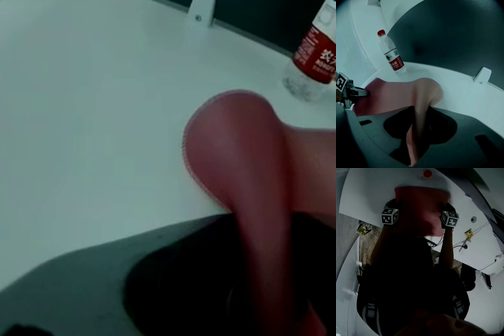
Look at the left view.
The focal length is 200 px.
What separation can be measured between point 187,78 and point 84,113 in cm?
10.3

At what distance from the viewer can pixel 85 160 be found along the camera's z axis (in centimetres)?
14.1

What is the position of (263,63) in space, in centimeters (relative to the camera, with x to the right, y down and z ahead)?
(12.5, -14.7, 22.7)

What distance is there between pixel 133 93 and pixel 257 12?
0.230 meters

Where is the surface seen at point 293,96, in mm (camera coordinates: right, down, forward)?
(150, -86, 196)

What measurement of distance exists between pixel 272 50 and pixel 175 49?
6.75 inches

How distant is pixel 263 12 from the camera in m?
0.211

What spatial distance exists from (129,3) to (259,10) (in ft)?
0.733

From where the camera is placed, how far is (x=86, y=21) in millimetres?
236

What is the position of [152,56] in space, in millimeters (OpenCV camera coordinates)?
(-25, -119, 207)

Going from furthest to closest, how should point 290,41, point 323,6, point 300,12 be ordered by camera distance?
point 290,41
point 300,12
point 323,6

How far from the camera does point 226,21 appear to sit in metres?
0.253

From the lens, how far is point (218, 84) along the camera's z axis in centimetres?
19.3

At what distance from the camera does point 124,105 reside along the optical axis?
168mm

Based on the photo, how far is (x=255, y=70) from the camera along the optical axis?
0.216m

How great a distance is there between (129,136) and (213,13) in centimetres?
25.6

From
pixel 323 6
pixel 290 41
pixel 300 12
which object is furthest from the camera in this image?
pixel 290 41

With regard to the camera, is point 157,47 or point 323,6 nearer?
point 323,6

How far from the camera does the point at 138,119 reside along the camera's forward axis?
16.1cm

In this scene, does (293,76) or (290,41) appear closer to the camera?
(293,76)

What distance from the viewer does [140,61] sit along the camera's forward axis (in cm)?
20.0

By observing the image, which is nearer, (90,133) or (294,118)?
(90,133)
